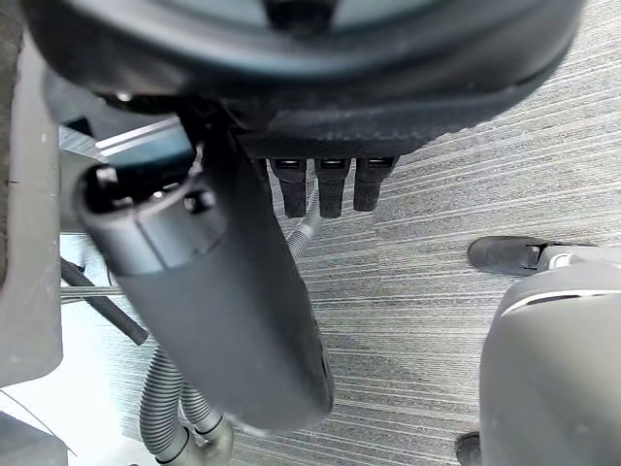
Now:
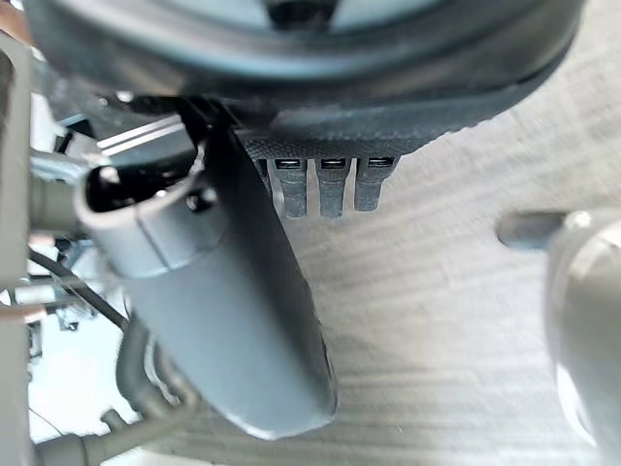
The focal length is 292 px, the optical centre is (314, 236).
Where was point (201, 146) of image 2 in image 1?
on the gripper
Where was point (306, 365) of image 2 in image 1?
on the gripper
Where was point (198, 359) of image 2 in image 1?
moved
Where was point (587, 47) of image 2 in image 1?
out of view
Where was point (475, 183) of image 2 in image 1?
[555, 208]
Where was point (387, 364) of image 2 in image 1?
[413, 386]
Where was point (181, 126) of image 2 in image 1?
on the gripper
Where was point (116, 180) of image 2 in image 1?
on the gripper
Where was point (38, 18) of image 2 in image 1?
on the gripper
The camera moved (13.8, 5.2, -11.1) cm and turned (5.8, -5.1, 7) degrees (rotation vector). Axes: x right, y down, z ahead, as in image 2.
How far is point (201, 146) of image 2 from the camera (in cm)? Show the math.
In image 1: it moves with the camera, so can't triangulate
Depth by eye: about 5.2 cm
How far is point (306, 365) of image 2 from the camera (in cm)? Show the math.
In image 1: it moves with the camera, so can't triangulate
Depth by eye: about 7.4 cm
